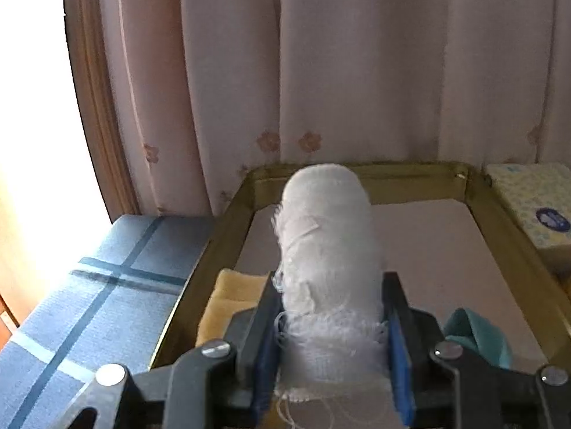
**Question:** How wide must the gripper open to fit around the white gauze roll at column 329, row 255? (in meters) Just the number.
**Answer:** 0.034

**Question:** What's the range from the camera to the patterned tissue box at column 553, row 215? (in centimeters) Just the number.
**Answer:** 21.4

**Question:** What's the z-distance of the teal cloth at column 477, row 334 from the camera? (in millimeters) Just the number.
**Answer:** 154

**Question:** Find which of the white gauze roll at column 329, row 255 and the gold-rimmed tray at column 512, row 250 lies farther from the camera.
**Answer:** gold-rimmed tray

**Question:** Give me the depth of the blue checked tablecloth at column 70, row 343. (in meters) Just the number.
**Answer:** 0.181

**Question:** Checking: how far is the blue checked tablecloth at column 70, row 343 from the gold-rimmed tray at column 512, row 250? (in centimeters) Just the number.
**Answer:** 31.4

